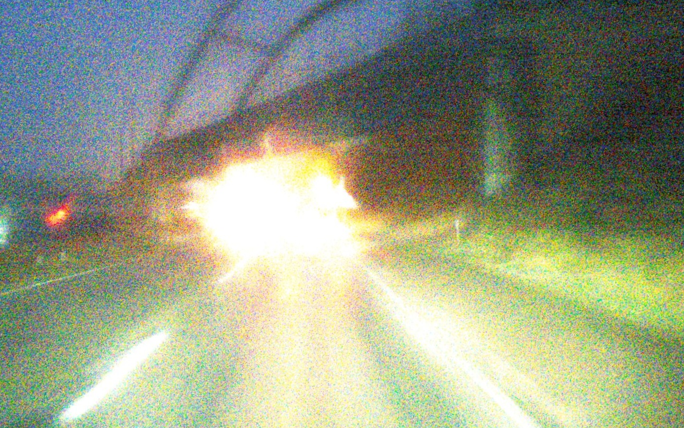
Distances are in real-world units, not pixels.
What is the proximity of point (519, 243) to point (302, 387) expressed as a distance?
14.6m

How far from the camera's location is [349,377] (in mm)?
8061

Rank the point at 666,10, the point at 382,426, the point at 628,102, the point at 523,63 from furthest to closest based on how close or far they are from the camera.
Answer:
the point at 523,63, the point at 666,10, the point at 628,102, the point at 382,426

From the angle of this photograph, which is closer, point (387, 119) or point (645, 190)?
point (645, 190)

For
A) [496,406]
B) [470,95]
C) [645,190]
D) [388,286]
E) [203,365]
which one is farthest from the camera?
[470,95]

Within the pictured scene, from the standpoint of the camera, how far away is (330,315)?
12.8m

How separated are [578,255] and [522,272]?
6.91ft

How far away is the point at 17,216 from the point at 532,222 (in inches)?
460

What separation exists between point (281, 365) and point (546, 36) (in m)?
22.8

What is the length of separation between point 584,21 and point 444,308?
16924 millimetres

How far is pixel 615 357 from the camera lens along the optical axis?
8.40 meters

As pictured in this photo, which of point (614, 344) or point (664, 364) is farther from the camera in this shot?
point (614, 344)

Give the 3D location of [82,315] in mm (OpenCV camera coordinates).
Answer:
(-3835, 1430, 12587)

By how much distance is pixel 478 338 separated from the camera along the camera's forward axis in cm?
999

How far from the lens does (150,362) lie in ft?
28.9

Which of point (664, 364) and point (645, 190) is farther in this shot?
point (645, 190)

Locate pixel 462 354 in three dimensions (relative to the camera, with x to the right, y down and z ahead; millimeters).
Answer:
(1310, 1446, 9310)

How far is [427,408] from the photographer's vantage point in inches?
276

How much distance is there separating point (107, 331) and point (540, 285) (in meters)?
8.46

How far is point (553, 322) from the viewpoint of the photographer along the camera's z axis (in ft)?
35.5

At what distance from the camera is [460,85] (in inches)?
1442

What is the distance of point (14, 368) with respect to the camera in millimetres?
8336

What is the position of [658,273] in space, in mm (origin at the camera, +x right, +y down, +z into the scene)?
(4541, 814, 12370)
